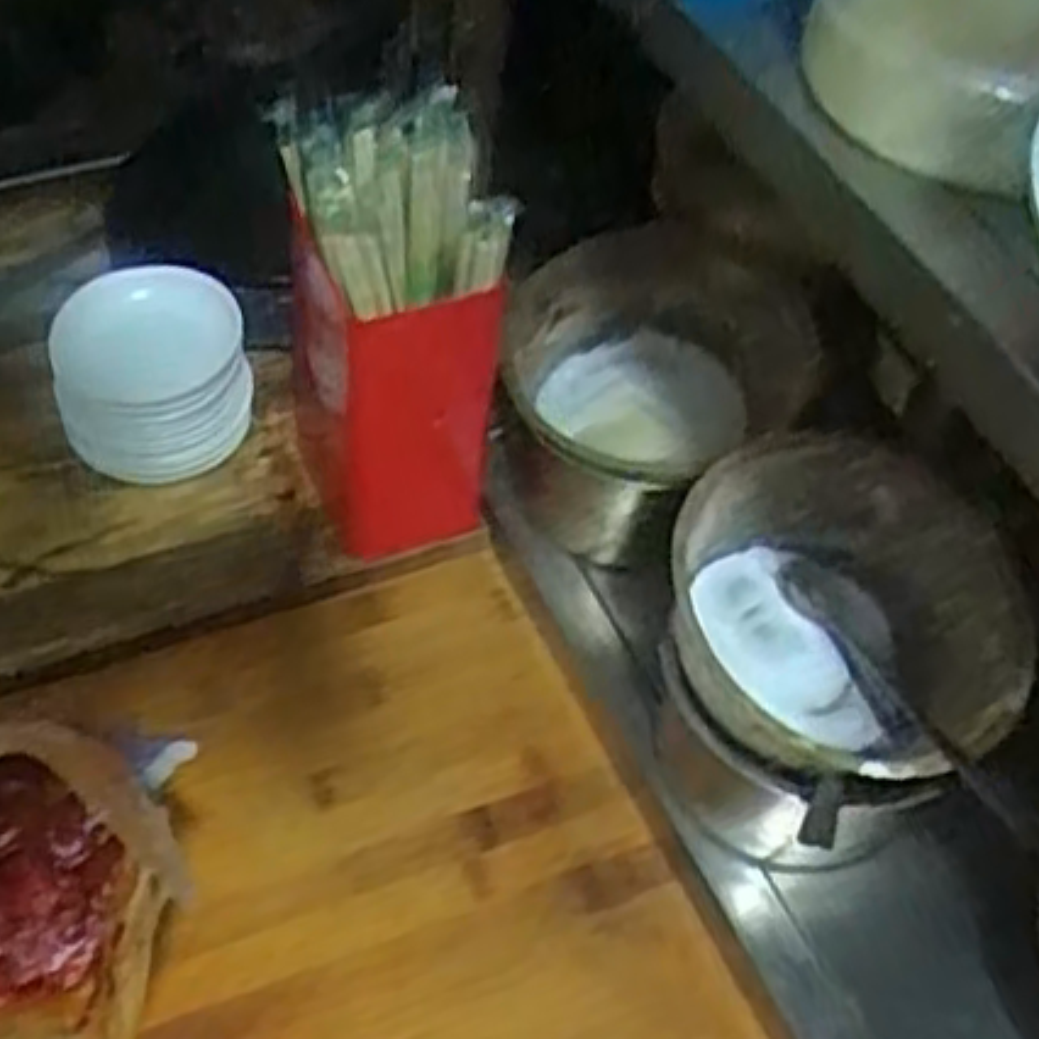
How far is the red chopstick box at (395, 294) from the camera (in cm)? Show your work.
Edges: (389, 92), (422, 549)
Physical span ≈ 21.8 cm
Span in the image = √((422 − 389)² + (549 − 92)²) = 458 px
Focal length ≈ 1420 px
Distance from the camera = focal length × physical span ÷ span in the image = 1420 × 21.8 ÷ 458 = 67.6 cm
